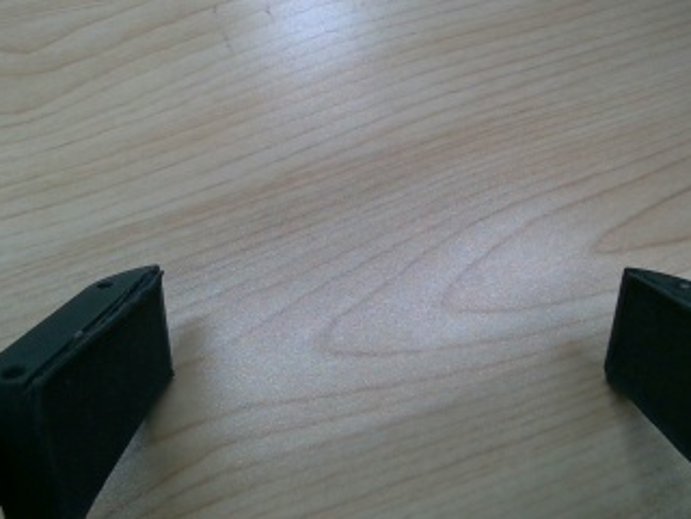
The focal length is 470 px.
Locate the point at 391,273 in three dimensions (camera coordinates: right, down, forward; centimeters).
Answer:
(1.1, 0.3, 10.7)

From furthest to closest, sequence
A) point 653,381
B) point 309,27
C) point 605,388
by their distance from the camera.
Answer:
1. point 309,27
2. point 605,388
3. point 653,381

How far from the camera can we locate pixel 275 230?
0.11 m

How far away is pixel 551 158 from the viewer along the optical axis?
122 millimetres

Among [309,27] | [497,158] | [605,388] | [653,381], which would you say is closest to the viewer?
[653,381]

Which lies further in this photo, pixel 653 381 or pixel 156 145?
pixel 156 145

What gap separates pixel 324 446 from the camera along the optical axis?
0.299 ft

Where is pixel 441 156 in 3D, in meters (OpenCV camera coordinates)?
(0.025, -0.027, 0.122)

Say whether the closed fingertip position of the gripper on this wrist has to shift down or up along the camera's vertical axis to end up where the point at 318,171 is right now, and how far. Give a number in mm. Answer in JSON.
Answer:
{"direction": "up", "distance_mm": 30}

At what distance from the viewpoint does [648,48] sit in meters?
0.14

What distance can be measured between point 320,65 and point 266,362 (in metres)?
0.09

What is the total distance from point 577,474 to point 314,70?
119 millimetres

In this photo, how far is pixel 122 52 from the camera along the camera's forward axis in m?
0.14

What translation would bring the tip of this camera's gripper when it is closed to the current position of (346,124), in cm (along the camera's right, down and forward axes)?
(-0.9, -4.4, 1.3)

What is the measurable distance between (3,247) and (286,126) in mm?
75

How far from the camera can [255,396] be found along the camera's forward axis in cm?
9.5

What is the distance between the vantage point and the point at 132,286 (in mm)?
76

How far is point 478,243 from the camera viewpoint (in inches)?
4.36

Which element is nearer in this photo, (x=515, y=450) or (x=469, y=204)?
(x=515, y=450)

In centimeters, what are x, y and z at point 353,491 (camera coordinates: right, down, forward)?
(0.1, 4.4, 8.8)

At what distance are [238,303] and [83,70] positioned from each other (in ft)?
0.29

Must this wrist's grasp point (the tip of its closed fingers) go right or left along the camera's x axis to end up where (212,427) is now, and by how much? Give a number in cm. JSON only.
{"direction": "left", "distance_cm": 3.6}

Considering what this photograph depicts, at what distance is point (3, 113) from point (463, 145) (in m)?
0.13

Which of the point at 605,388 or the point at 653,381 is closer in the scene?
the point at 653,381

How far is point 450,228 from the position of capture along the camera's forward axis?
0.11m

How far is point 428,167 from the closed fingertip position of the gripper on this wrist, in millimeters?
34
